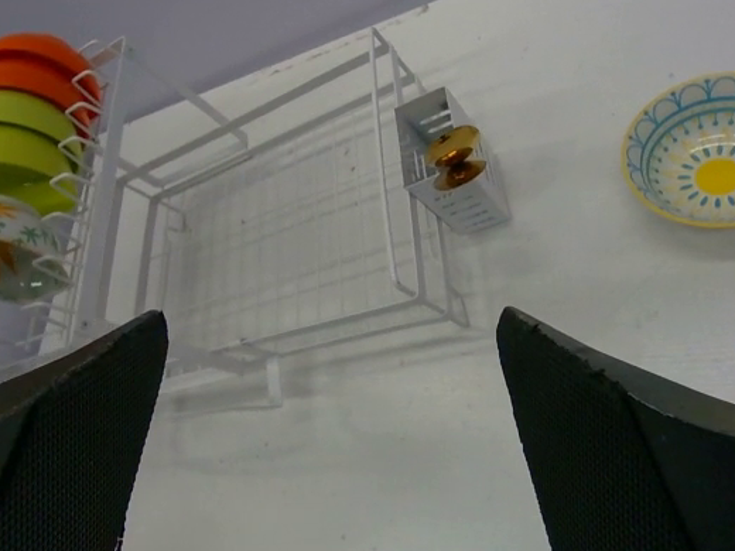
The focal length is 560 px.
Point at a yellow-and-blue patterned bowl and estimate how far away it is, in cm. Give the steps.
Location: (701, 144)
Endpoints: (700, 76), (700, 225)
Apparent span = 225 - 76 = 149 px
True span: about 11.1 cm
Distance = focal length * true span / apparent span = 560 * 11.1 / 149 = 41.7 cm
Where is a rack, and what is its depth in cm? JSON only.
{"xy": [265, 260], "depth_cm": 65.3}
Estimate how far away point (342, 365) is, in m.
0.545
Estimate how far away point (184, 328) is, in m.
0.686
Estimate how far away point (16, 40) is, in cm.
48.2
